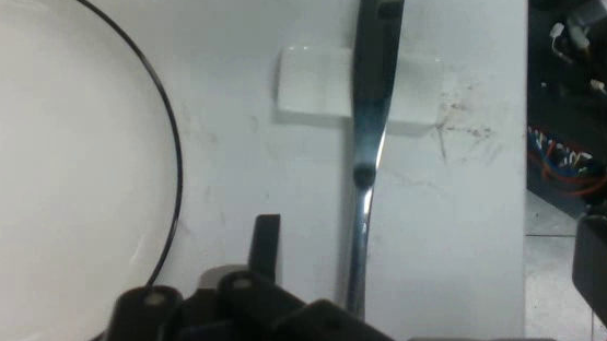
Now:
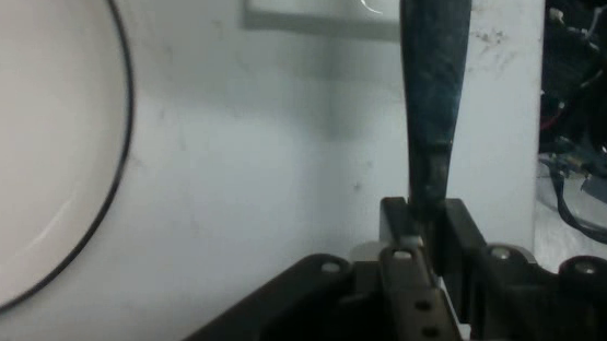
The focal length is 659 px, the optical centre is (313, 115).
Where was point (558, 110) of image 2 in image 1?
[606, 174]
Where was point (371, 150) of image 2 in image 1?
[379, 225]
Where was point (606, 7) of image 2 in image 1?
out of view
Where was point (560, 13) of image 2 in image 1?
[601, 84]
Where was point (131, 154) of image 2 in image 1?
[181, 221]
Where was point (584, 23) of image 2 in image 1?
out of view
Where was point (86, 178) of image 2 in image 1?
[148, 242]
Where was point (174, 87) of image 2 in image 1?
[218, 170]
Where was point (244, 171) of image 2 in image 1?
hidden
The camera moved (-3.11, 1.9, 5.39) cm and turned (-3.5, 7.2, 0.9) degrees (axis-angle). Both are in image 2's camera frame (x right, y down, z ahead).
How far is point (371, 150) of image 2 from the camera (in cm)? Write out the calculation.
Match in image 1: (379, 225)
Lens distortion: small
With the camera's turn undone = (379, 225) rotated by (3.5, -7.2, -0.9) degrees = (297, 183)
Parallax in x = 297 - 371 = -74 px
Pixels from centre = 297 - 313 = -16 px
Depth = (focal length · move right - pixels from centre · move ahead) / parallax = (659 · (-3.11) - (-16) · 5.39) / (-74) = (-2049.49 - (-86.24)) / (-74) = -1963.25 / (-74) = 26.5 cm
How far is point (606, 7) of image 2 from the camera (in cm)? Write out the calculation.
Match in image 1: out of view, so can't triangulate
Depth ≈ 58.8 cm
